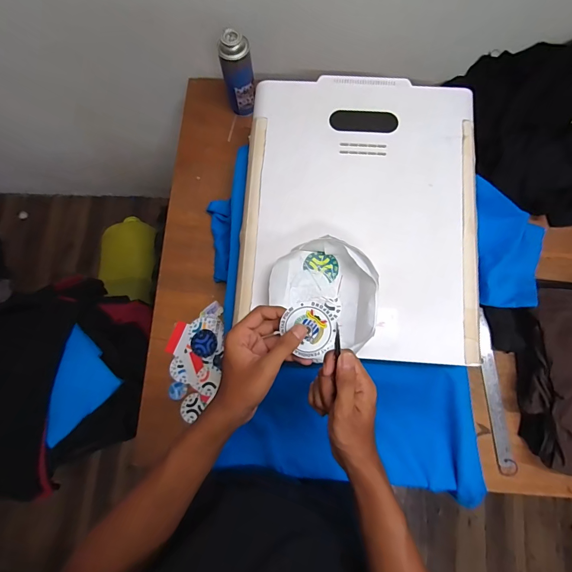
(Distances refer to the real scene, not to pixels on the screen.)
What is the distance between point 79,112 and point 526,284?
72.22 inches

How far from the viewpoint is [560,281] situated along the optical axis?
0.729 m

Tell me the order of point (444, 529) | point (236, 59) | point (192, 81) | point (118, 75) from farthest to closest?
1. point (118, 75)
2. point (444, 529)
3. point (192, 81)
4. point (236, 59)

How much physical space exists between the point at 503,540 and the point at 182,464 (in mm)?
1560

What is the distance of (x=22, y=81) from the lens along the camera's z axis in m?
1.348

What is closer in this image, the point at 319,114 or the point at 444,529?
the point at 319,114

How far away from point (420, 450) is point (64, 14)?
176.6cm

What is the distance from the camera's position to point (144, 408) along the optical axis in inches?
26.96

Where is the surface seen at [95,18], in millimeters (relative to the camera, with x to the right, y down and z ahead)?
(-729, -1026, 1307)

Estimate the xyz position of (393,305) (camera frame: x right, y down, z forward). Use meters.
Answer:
(0.175, 0.031, 0.557)

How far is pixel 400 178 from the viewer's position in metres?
0.596

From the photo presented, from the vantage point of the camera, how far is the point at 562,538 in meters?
1.297

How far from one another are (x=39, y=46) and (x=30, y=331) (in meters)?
1.076

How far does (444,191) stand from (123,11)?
151.6cm

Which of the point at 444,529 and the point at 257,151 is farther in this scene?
the point at 444,529

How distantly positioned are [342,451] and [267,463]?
353mm

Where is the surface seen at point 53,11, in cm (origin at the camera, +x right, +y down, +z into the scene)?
(-82.5, -97.1, 120.8)

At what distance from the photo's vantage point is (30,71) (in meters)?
1.328

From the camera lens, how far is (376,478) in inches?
14.50

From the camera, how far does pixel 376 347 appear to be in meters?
0.543

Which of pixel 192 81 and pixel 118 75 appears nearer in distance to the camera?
pixel 192 81

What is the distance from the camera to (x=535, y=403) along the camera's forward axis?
626 mm

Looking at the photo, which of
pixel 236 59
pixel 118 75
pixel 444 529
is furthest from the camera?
pixel 118 75
